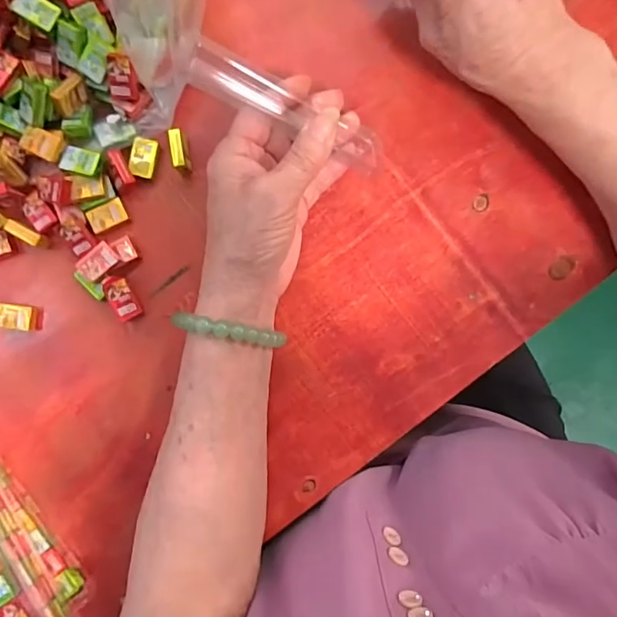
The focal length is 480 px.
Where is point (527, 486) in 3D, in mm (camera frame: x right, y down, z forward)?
(128, 104, 280)

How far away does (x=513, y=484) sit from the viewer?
0.28 metres

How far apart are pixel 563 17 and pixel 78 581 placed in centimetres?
46.2

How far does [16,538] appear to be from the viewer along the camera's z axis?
311 mm

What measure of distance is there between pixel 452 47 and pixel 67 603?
0.43 m

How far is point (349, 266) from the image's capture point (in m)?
0.33

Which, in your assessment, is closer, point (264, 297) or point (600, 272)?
point (264, 297)

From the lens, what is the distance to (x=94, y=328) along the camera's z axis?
33.1cm

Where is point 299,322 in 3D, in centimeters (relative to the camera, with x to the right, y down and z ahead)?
(-0.7, 1.0, 33.2)

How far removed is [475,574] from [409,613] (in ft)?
0.13

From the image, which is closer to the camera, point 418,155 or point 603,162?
point 603,162

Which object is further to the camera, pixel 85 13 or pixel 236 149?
pixel 85 13

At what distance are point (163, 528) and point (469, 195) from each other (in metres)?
0.29

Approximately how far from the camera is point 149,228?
1.093 feet

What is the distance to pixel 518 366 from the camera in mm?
509

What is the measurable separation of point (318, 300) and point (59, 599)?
0.863 feet

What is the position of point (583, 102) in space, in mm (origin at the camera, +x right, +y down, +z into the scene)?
(154, -115, 267)

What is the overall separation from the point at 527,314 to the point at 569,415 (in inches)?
34.72

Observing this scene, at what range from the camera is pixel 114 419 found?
12.96 inches

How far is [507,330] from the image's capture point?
0.33 meters

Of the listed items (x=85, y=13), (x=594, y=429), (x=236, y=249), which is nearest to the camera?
(x=236, y=249)

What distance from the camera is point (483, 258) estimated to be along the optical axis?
1.082ft

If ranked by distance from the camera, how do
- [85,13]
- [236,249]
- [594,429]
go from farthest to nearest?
[594,429]
[85,13]
[236,249]
